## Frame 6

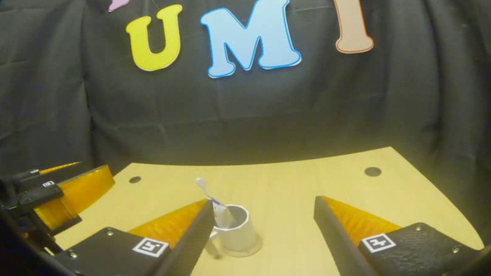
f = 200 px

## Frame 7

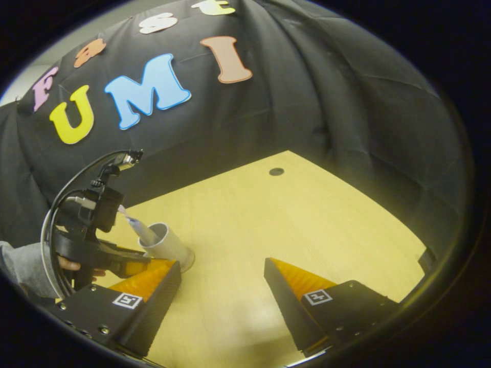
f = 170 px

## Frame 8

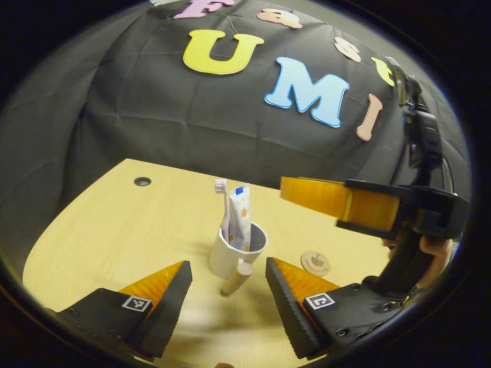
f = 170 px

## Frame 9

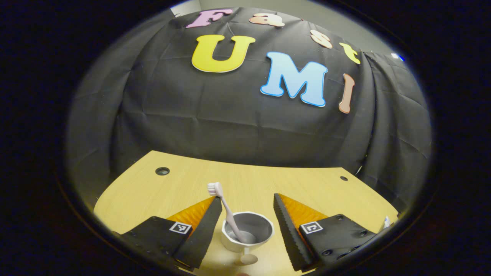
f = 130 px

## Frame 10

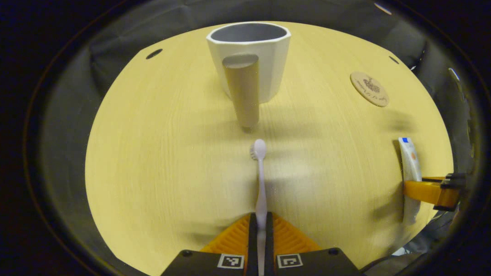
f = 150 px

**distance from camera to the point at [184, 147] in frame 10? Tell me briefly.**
The depth is 15.7cm.

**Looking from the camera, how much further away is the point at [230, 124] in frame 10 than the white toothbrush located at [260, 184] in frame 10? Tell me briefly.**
It's 3.0cm deeper.

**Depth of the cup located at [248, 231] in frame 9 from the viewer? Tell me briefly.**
It's 21.3cm away.

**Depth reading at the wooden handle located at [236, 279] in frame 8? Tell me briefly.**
Approximately 18.5cm.

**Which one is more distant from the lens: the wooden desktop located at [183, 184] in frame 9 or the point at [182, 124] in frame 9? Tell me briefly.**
The point at [182, 124] in frame 9 is the farther one.

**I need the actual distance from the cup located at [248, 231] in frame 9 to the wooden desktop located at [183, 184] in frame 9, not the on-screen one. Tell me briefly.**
Best guess: 25.9cm.

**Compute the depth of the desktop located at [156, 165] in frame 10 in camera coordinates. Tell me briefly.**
Looks like 15.2cm.

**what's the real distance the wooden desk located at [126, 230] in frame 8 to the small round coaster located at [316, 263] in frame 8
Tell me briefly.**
I get 46.6cm.

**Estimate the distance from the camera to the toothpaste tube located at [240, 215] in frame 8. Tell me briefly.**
22.2cm, roughly.

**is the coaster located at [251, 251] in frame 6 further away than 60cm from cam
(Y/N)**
N.

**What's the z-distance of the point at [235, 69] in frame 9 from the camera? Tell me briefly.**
Its depth is about 52.7cm.

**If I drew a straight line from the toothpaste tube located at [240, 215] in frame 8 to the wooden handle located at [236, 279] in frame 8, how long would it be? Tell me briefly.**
It comes to 10.1cm.

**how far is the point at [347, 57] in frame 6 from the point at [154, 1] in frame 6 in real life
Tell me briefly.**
Approximately 90.3cm.

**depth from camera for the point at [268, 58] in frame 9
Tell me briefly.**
I'd estimate 51.0cm.

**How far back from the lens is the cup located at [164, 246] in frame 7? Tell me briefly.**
About 26.4cm.

